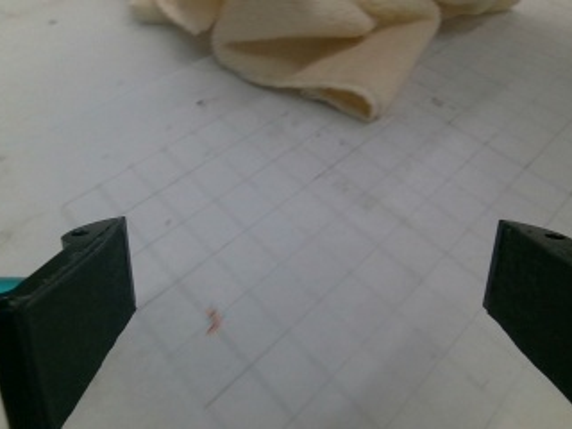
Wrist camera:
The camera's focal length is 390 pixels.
How far is the spot at (349, 249) beyond the spot at (437, 385) as seen from the camera? Give it in meters.
That's about 0.033 m.
The spot at (238, 226) is it farther from camera than the spot at (401, 59)? Answer yes or no.
no
How far does the camera sit from the spot at (210, 97)? Give it in meters.
Close to 0.237 m.
Next: depth of the spot at (70, 104) minus depth of the spot at (528, 338). Give it in meters.
The spot at (70, 104) sits 0.140 m further back.
How much is the distance from the spot at (528, 338) to the spot at (70, 104)? Give it in meters.
roughly 0.250 m
how far away is the spot at (238, 226) from the spot at (349, 249)
Give it in meters.
Straight line: 0.052 m.
